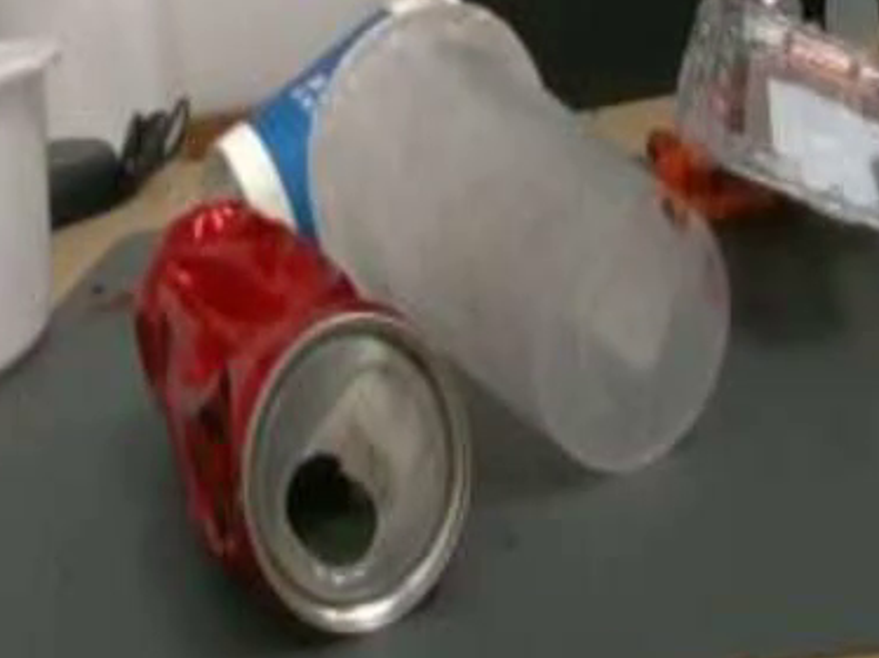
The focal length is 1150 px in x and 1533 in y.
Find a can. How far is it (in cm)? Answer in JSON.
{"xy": [316, 424], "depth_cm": 24.7}
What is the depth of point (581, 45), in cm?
73.3
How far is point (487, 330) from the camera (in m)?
0.304
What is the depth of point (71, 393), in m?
0.422
